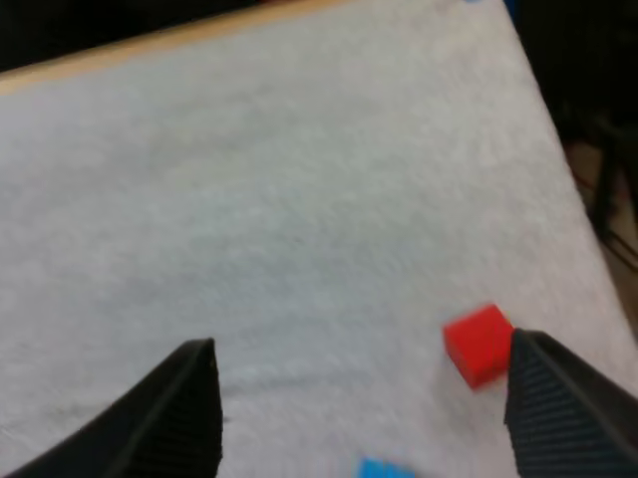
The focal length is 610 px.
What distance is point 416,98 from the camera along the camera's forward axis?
0.593 meters

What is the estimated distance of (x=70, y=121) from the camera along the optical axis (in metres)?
0.702

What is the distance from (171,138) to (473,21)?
1.110 feet

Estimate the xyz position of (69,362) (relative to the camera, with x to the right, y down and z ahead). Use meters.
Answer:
(-0.215, 0.096, 0.512)

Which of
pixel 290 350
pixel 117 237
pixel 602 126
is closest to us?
pixel 290 350

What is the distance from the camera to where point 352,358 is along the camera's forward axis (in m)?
0.454

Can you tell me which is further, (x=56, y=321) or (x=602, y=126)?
(x=602, y=126)

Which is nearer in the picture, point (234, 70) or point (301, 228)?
point (301, 228)

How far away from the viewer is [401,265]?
1.606 feet

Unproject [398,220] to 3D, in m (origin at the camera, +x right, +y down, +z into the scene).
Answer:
(0.061, -0.024, 0.515)

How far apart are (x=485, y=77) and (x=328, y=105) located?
15.5 centimetres

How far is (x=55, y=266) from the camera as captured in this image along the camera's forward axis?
57.7cm

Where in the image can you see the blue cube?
(384, 468)

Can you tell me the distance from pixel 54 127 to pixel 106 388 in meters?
0.356

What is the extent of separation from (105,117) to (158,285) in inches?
10.25

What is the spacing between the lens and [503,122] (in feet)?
1.801

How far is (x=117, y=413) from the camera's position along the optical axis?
0.291 feet

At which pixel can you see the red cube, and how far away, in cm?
(478, 344), 39.7 cm

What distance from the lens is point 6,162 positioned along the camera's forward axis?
27.00 inches
